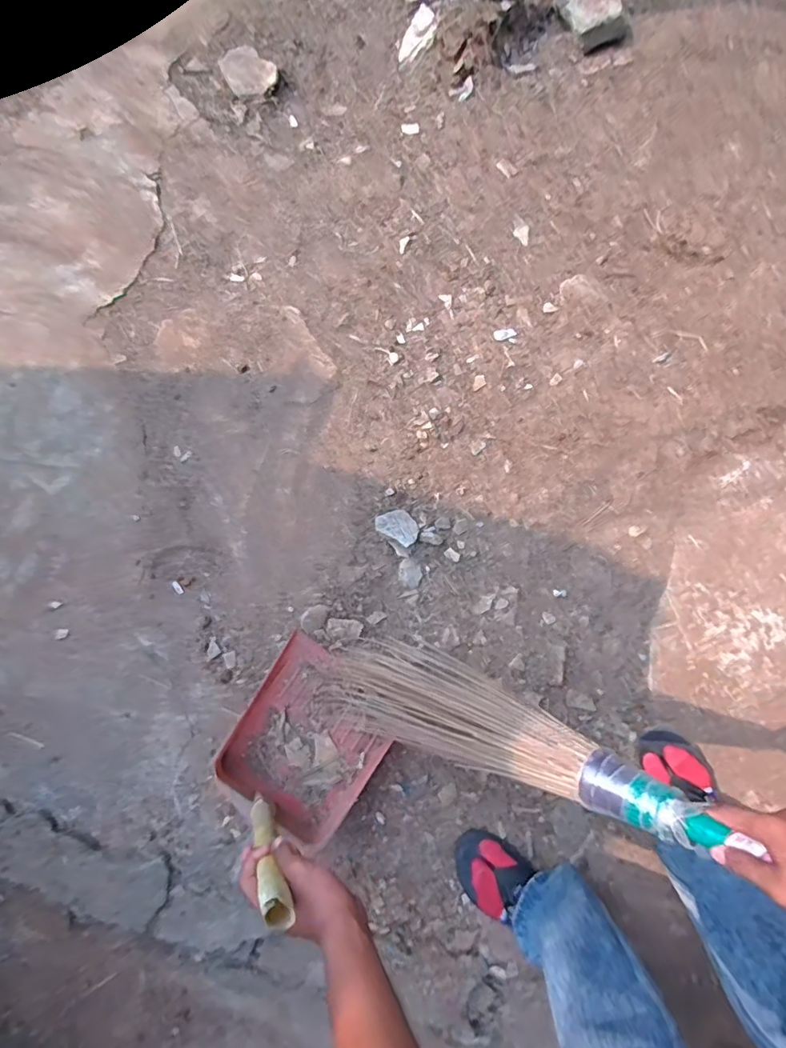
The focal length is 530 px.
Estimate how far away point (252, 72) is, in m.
1.347
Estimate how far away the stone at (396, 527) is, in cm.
106.0
